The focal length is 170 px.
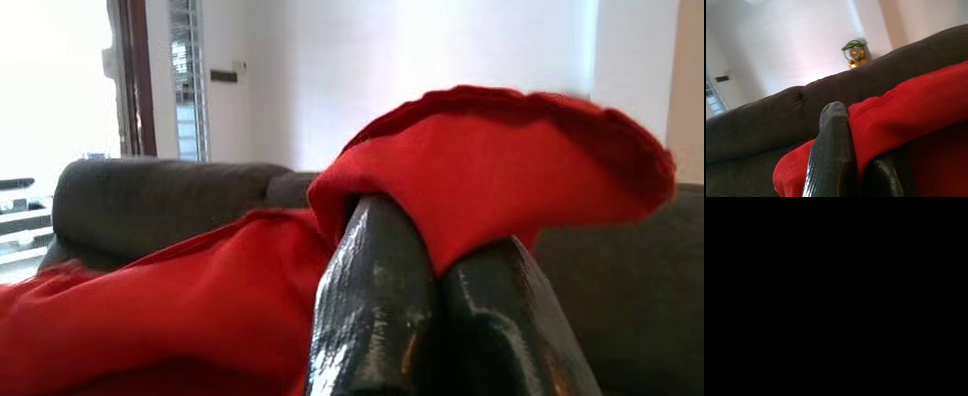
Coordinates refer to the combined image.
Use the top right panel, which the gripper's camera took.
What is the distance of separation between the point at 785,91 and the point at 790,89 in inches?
0.85

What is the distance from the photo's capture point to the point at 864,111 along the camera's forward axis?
65 millimetres

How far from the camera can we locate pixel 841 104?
0.089 m

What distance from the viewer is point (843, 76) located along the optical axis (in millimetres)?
547

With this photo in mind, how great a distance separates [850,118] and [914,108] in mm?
24

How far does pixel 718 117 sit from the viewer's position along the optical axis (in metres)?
0.743

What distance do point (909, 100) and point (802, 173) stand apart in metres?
0.055

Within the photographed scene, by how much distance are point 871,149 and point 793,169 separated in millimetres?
44

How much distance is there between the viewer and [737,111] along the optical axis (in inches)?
27.79

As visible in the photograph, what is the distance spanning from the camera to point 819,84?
57.8cm

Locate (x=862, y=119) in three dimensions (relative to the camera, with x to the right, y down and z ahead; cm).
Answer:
(0.9, 0.8, 6.2)

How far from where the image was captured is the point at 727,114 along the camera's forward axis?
28.63 inches

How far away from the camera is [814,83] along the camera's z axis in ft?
1.961

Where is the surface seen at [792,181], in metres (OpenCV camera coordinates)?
(-0.020, 0.037, 0.072)
